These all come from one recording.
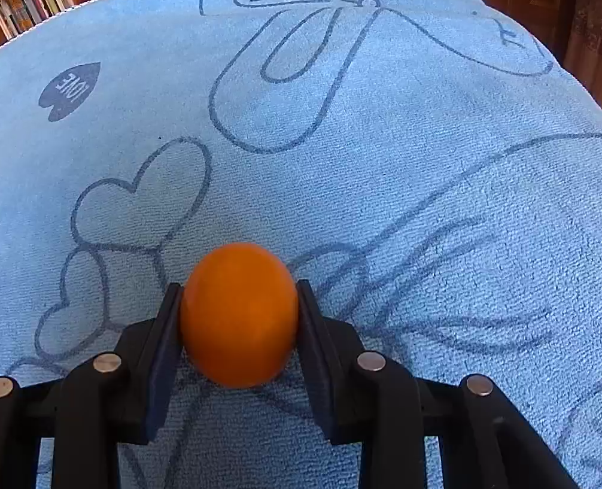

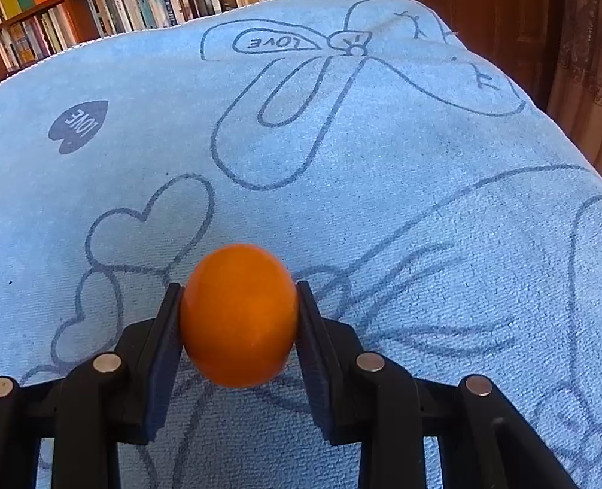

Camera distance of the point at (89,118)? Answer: 27 centimeters
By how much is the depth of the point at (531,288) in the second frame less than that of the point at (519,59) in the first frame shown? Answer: 5 centimeters
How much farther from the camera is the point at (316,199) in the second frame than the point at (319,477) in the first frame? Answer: 9 centimeters
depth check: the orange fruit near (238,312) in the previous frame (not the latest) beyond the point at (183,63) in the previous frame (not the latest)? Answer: No
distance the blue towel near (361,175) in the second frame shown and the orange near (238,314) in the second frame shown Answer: 12 centimeters
